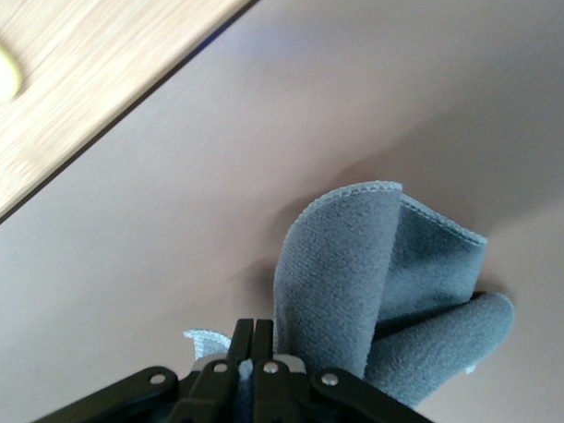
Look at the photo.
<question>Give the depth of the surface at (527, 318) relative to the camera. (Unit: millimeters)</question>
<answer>Approximately 226 millimeters.</answer>
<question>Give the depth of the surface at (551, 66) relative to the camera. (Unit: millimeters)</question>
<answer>Approximately 165 millimeters.</answer>
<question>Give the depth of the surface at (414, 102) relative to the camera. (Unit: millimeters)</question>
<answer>Approximately 174 millimeters.</answer>
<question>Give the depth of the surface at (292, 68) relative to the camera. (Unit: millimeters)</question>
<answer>Approximately 170 millimeters.</answer>
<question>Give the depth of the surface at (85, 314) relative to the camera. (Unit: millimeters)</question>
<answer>Approximately 243 millimeters.</answer>
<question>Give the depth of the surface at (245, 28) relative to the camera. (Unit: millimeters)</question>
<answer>Approximately 164 millimeters.</answer>
